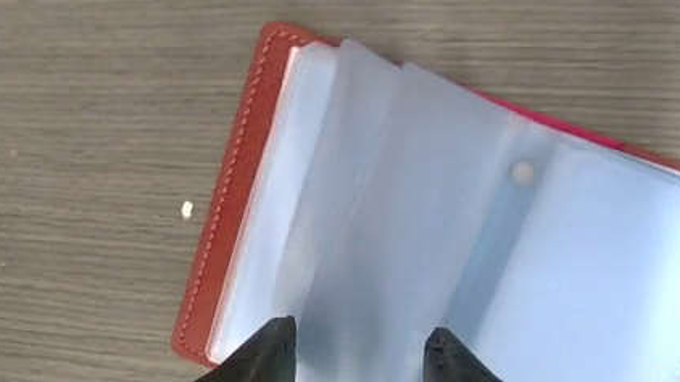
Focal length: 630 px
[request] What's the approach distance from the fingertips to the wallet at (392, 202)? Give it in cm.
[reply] 3.6 centimeters
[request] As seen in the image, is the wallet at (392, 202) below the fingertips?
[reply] no
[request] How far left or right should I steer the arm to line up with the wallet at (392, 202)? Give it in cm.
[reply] right 0.9 centimeters
